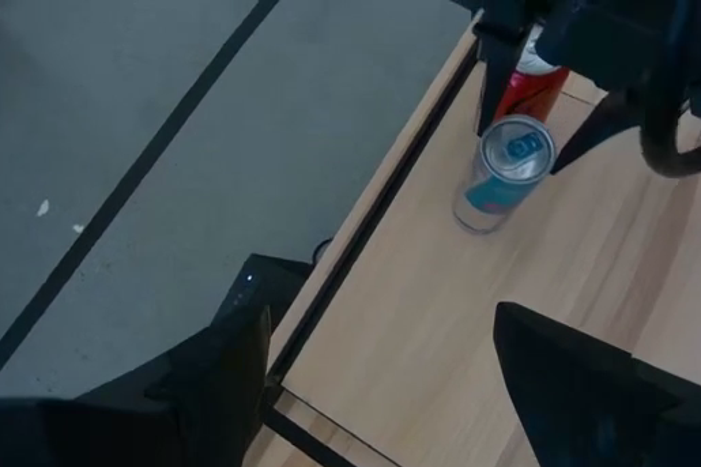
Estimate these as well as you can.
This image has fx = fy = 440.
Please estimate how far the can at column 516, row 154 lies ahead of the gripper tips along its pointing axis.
About 211 millimeters along the axis.
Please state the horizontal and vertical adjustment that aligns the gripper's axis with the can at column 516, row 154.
That's 101 millimeters to the right and 14 millimeters up.
